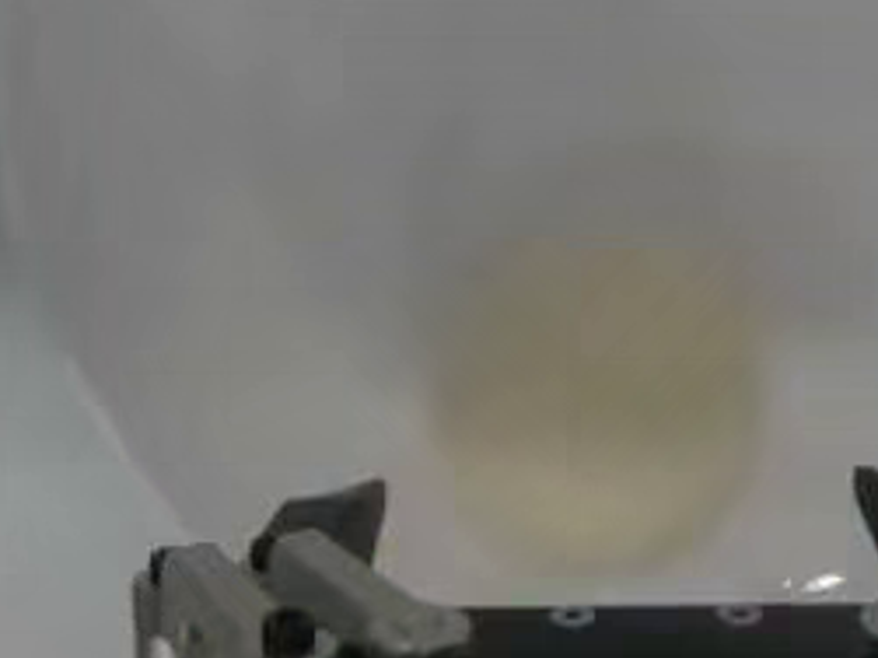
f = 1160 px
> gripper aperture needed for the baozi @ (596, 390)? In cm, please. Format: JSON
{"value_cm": 8.5}
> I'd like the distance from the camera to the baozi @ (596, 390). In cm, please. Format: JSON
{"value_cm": 29.5}
